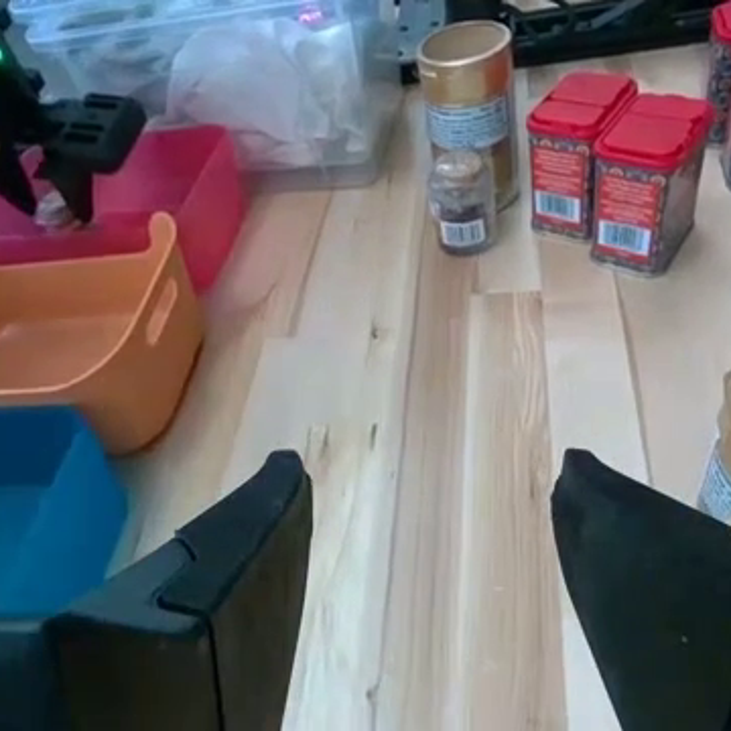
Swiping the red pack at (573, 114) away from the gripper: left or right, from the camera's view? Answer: Right
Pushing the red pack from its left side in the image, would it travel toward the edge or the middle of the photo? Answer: The edge
